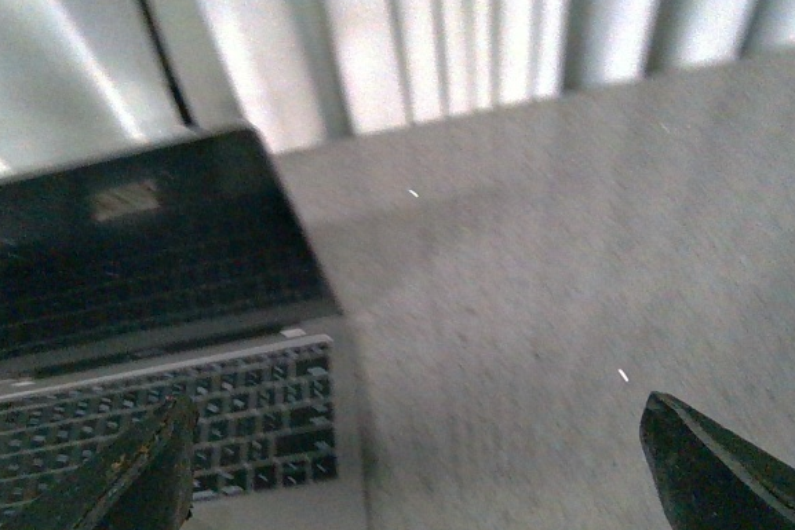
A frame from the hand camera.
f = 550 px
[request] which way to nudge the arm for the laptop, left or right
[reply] left
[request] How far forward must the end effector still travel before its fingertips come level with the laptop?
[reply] 8.7 in
